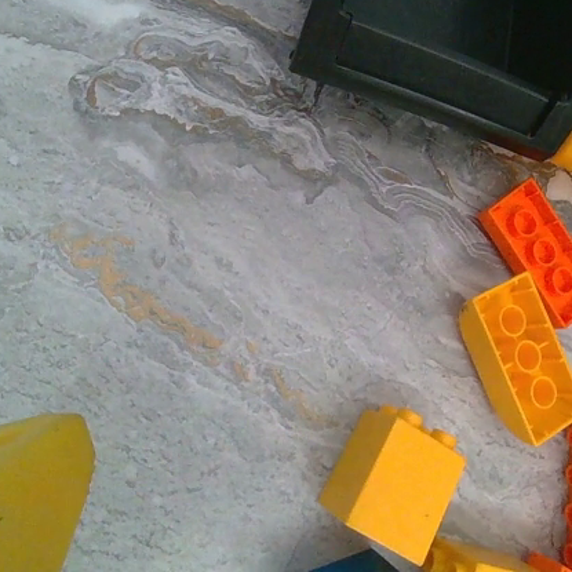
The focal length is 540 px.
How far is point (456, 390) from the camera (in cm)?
23.1
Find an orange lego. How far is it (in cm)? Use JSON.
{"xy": [539, 248], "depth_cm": 25.2}
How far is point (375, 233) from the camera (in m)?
0.232
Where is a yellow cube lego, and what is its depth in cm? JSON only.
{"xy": [390, 483], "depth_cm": 18.1}
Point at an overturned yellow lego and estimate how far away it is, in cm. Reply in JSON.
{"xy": [521, 354], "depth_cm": 22.8}
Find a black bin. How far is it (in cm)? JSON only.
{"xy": [456, 62], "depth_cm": 21.1}
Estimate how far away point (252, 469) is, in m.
0.196
